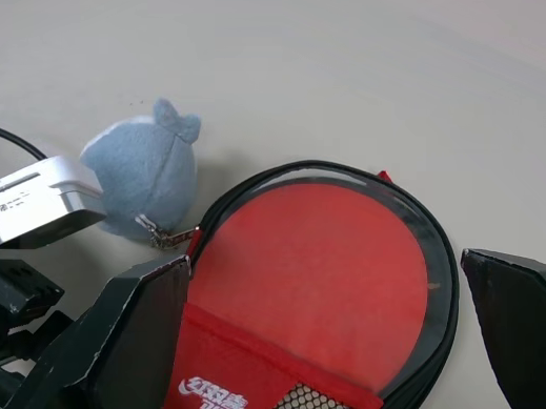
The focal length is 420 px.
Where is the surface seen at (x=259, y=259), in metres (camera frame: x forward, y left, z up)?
(0.267, 0.009, -0.035)

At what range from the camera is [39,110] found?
0.350 meters

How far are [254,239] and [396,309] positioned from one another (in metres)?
0.100

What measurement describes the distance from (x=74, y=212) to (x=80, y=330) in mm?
135

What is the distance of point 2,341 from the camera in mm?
186

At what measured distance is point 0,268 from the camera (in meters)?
0.188

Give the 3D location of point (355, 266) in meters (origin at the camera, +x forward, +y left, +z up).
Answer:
(0.266, -0.053, -0.040)

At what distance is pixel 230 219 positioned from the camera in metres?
0.283

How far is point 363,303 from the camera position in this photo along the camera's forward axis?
0.251m

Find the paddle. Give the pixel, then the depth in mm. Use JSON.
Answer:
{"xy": [323, 275], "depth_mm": 262}

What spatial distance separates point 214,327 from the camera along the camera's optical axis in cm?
23.6

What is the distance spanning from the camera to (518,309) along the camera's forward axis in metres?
0.079

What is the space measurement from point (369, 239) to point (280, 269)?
0.211 feet

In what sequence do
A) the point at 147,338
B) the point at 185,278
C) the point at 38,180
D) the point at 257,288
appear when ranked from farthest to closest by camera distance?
the point at 257,288 → the point at 38,180 → the point at 185,278 → the point at 147,338

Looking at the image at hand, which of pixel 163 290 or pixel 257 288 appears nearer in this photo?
pixel 163 290

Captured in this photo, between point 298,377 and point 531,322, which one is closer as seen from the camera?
point 531,322

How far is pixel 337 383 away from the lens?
0.220 meters
